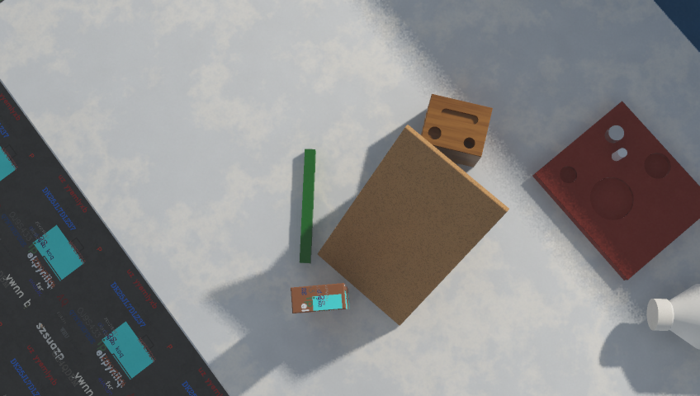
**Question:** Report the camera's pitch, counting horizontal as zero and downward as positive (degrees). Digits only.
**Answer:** 82

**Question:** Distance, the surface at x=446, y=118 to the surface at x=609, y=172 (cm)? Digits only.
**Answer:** 17.8

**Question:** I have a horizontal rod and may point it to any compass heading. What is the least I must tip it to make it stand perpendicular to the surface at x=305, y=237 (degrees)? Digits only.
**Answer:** 90

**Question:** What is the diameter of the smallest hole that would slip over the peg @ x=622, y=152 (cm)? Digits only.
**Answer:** 0.9

